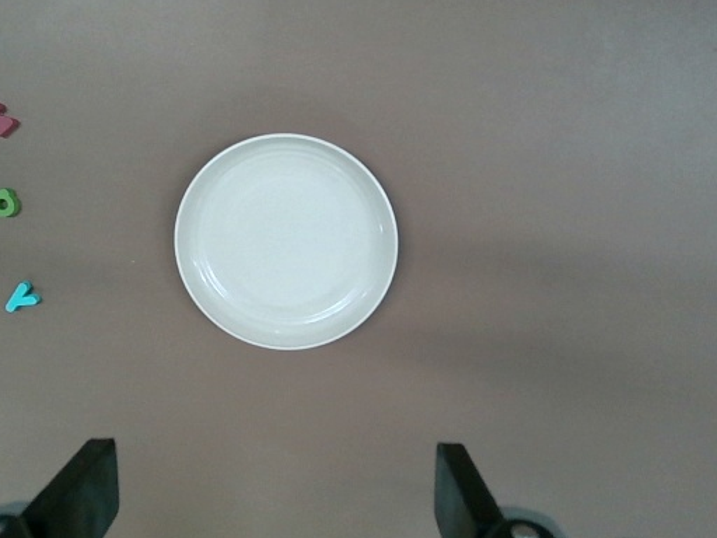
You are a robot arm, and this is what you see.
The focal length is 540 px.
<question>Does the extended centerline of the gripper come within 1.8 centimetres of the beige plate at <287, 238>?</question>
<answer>no</answer>
